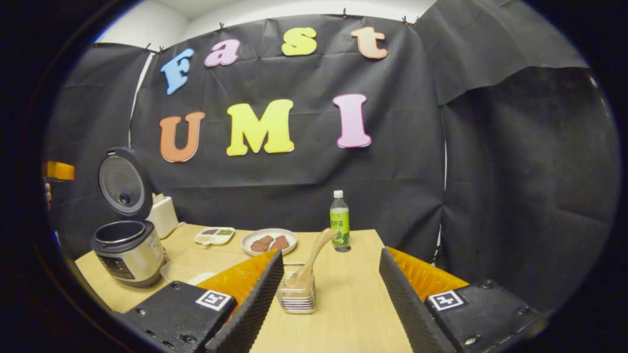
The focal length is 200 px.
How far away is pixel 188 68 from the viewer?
82.5 centimetres

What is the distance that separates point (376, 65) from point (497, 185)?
2.863ft

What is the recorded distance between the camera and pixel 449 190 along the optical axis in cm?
78.9

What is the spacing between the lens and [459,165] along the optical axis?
2.313ft

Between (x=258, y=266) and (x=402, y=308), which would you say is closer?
(x=402, y=308)

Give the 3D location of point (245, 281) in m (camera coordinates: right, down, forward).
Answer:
(-0.043, 0.071, 0.096)

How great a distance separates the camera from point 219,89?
875mm

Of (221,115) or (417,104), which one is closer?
(417,104)

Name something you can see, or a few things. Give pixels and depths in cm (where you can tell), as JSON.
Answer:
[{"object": "green bottle", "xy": [339, 220], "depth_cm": 59.1}, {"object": "clear chopstick holder", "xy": [297, 293]}, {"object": "small divided dish", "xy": [215, 234], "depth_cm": 68.9}, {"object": "clear shallow container", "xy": [184, 271]}, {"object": "wooden spoon", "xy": [320, 242], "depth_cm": 36.9}, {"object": "white box", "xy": [163, 214]}]

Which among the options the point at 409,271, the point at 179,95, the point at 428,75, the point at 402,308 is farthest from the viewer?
the point at 179,95

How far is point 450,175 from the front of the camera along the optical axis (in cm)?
77.5

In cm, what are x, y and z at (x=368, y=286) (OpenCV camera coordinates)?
(12.3, 30.0, 38.3)

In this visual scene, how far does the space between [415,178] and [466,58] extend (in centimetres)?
72.5

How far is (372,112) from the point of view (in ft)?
2.797

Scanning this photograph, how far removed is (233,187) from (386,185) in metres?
0.759

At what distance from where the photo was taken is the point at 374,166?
2.918ft

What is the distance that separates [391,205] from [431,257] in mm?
466

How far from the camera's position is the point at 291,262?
52.7 cm
